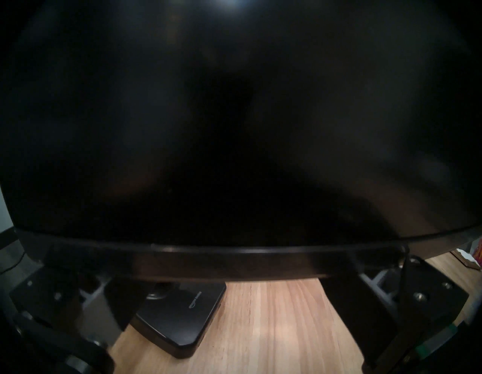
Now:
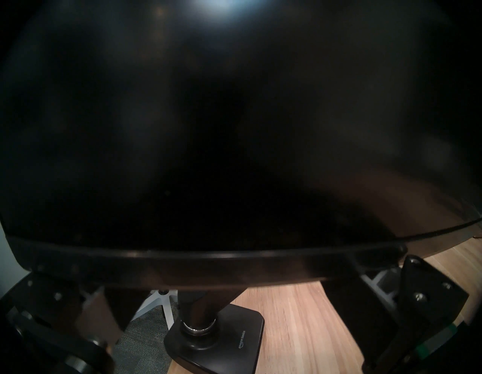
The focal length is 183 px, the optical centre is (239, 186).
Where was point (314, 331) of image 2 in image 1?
[279, 315]
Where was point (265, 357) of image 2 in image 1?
[219, 329]
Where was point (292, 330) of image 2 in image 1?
[256, 307]
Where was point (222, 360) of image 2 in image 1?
[167, 317]
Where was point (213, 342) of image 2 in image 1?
[163, 296]
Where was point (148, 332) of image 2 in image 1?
hidden
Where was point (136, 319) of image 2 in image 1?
hidden
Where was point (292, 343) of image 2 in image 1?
[252, 321]
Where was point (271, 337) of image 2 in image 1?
[231, 310]
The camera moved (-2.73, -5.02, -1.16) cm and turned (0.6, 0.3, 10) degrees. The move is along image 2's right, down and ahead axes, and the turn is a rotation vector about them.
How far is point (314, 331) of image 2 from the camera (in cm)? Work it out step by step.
Match in image 1: (279, 315)
Lens distortion: too large to triangulate
Depth by eye: about 22.4 cm
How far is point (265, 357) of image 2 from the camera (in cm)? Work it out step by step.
Match in image 1: (219, 329)
Lens distortion: too large to triangulate
Depth by eye: about 18.8 cm
